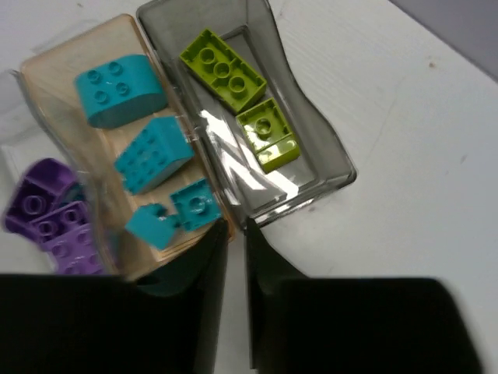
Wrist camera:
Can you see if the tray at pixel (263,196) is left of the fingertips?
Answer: no
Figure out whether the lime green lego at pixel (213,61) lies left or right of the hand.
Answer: left
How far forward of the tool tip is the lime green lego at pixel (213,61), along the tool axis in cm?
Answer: 14.1 cm
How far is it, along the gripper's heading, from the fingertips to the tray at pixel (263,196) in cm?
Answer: 7.3 cm
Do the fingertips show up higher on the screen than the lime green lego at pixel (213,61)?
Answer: no
